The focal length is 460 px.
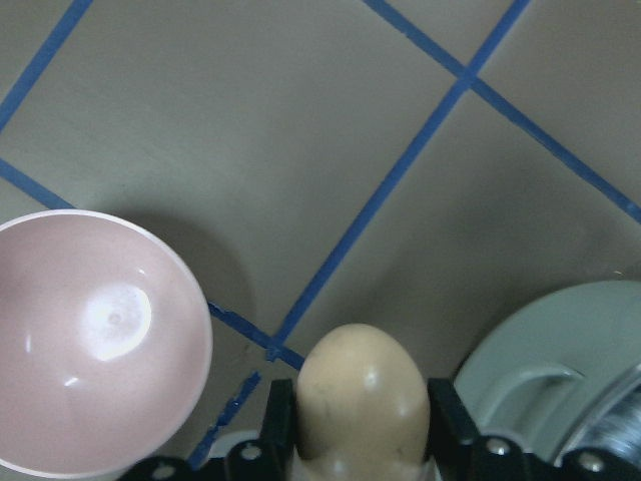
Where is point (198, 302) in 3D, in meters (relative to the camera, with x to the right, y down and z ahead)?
(-0.076, 0.038, 0.280)

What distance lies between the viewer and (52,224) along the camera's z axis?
0.883 ft

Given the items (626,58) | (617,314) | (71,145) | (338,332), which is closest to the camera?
(338,332)

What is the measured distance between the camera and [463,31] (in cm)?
33.8

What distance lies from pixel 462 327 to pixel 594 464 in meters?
0.26

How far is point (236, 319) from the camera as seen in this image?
1.094ft

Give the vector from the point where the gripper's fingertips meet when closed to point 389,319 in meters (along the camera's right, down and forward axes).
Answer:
(0.036, 0.001, 0.186)

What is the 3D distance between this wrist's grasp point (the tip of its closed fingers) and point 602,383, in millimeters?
138

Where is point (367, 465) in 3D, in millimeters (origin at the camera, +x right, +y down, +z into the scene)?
(11, 61, 126)

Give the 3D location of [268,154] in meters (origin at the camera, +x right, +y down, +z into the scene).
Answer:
(-0.040, -0.060, 0.329)

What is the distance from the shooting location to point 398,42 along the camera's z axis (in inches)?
13.14

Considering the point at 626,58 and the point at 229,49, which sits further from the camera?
the point at 626,58

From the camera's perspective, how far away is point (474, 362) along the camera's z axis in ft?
0.92

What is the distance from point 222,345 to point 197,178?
0.12 metres

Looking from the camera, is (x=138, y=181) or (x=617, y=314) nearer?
(x=617, y=314)

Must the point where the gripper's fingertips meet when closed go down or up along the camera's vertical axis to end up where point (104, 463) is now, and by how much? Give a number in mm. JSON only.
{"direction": "down", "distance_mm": 69}

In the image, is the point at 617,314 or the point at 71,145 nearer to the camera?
the point at 617,314

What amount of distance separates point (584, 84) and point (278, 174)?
9.52 inches

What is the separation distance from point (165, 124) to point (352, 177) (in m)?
0.14

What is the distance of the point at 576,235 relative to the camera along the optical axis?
0.36 metres

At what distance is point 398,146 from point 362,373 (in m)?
0.24

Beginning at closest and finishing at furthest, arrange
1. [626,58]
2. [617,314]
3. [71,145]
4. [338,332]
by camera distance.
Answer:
[338,332], [617,314], [71,145], [626,58]

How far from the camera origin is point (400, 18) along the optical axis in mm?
332

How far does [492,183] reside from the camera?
34.9 cm

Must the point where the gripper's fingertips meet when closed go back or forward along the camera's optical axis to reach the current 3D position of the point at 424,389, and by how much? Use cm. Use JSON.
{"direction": "back", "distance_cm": 2.0}

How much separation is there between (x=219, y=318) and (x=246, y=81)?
168 millimetres

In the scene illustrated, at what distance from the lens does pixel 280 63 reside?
12.84 inches
